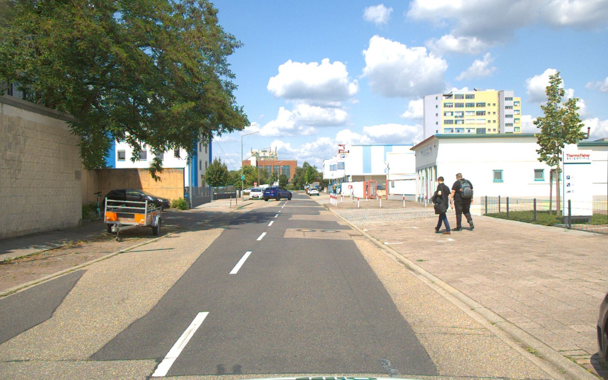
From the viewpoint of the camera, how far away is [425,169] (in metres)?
40.2

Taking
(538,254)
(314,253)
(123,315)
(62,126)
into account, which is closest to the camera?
(123,315)

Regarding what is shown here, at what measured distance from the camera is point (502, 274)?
8.98 meters

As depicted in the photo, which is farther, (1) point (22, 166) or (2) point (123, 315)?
(1) point (22, 166)

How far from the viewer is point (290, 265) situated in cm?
1021

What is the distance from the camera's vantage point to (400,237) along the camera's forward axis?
54.3 ft

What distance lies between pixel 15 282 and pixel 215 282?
3.95m

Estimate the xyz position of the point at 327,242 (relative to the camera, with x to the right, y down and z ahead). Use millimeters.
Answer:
(564, 1596, 15564)

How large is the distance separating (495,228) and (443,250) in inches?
229

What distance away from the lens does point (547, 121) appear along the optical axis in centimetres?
2056

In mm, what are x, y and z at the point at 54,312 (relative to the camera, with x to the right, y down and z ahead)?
(-3291, 1549, 6624)

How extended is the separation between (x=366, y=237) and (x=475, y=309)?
431 inches

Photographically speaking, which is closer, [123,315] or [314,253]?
[123,315]

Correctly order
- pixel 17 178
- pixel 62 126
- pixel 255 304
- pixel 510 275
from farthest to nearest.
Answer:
pixel 62 126 → pixel 17 178 → pixel 510 275 → pixel 255 304

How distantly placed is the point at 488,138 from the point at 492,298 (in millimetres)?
27958

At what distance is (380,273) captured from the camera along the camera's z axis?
31.1 ft

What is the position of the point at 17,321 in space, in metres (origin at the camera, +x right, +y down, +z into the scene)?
(-3.58, 1.58, 6.29)

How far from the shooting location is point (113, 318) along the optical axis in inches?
244

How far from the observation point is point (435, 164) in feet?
116

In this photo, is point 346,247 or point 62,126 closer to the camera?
point 346,247

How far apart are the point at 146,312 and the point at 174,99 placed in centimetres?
1374

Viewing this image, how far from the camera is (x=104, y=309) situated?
6.70 meters

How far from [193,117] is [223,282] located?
12566 millimetres
